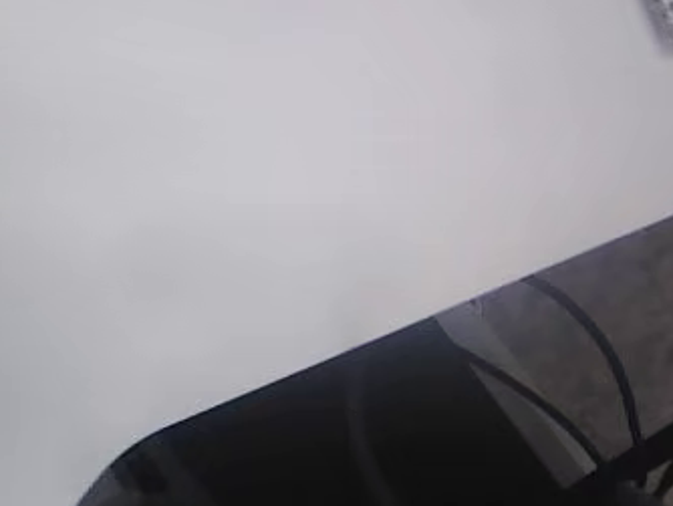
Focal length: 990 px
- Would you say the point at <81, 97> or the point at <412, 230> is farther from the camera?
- The point at <412, 230>.
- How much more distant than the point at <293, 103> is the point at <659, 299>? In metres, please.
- ~0.952 m.
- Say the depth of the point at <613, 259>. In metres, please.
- ~1.250 m.
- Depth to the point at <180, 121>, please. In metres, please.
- ~0.328 m.
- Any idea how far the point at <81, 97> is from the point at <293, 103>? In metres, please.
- ~0.070 m.
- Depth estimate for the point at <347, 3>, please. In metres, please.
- ~0.341 m.
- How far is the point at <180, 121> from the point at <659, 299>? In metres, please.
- ~1.080 m.
